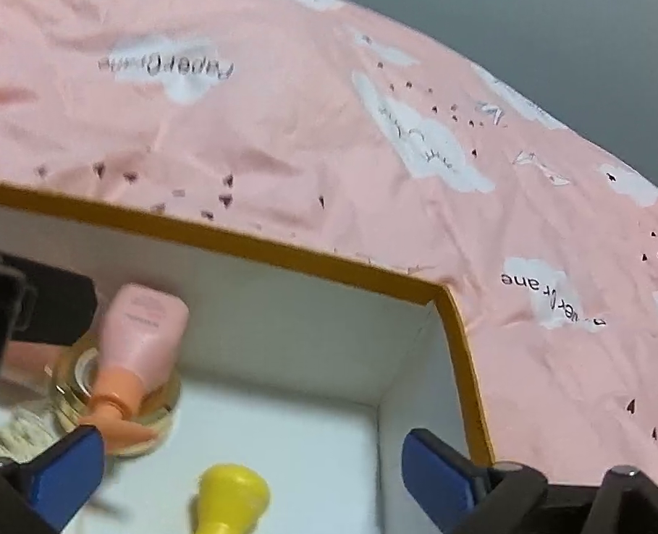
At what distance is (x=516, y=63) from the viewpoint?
6.185 ft

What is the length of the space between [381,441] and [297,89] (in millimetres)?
410

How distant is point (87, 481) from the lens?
105 millimetres

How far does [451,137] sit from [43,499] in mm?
772

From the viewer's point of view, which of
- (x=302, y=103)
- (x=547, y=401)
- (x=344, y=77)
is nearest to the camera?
(x=547, y=401)

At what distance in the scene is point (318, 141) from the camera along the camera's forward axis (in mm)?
574

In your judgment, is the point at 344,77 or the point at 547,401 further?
the point at 344,77

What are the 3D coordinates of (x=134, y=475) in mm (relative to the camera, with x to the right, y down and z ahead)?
(-107, 116, 274)

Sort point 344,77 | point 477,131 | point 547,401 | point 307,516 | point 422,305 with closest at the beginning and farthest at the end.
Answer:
point 307,516
point 422,305
point 547,401
point 344,77
point 477,131

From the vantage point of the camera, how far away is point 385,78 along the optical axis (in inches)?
31.52

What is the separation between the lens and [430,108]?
80.4cm

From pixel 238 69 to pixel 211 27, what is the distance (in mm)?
95

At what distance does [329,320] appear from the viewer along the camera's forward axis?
0.326 meters

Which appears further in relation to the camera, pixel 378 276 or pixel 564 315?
pixel 564 315

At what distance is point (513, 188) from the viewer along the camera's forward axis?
764 mm

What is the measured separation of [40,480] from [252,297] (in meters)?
0.231

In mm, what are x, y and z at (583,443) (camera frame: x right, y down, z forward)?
(180, 117, 333)

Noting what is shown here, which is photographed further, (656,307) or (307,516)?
(656,307)

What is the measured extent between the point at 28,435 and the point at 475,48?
202.2 centimetres

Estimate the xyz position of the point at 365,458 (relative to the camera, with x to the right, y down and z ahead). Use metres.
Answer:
(0.025, 0.122, 0.335)

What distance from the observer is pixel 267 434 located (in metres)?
0.327

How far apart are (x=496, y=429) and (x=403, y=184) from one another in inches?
13.32

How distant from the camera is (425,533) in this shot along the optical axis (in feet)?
0.765
